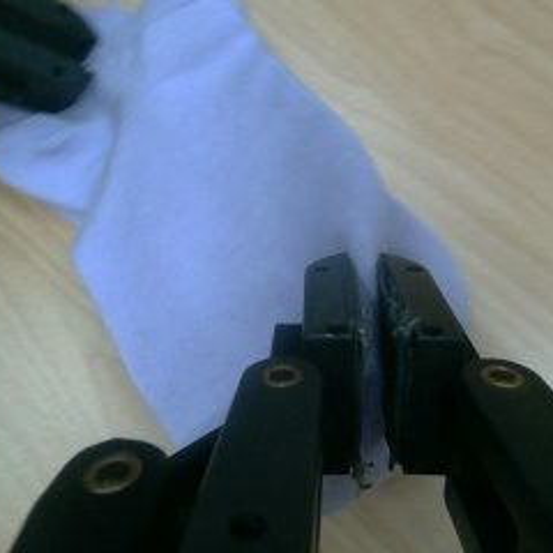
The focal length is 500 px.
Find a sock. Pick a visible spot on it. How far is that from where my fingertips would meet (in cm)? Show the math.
Where the fingertips would meet: pixel (351, 314), depth: about 11.2 cm
Sock: pixel (210, 176), depth: about 14.9 cm
Forward = object depth - fingertip depth = 14.9 - 11.2 = 3.7 cm
Right of the fingertips: about -3.9 cm
Down from the fingertips: about -3.9 cm
Total distance = sqrt(forward^2 + right^2 + down^2) = sqrt(3.7^2 + (-3.9)^2 + (-3.9)^2) = 6.6 cm
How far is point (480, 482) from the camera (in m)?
0.07
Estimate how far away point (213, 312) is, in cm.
13.0
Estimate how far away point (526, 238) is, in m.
0.17
